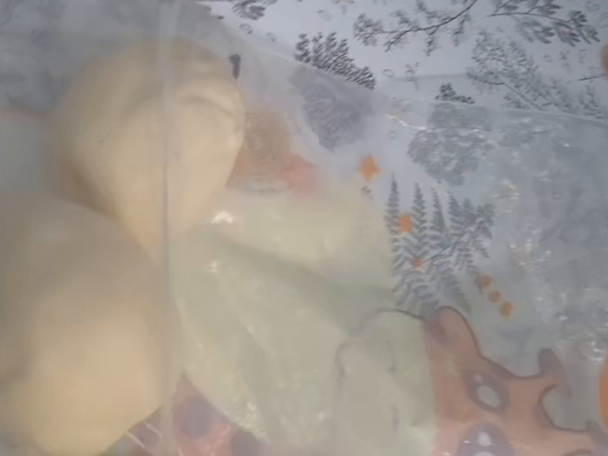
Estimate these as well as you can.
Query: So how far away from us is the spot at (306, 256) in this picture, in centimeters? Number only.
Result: 28.9
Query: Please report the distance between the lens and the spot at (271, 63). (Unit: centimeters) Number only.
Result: 31.0
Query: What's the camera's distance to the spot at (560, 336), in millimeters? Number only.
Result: 414
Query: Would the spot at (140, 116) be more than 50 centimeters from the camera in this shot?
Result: No.
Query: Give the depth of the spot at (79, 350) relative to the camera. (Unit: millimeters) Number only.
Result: 145
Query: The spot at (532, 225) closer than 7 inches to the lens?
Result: No.
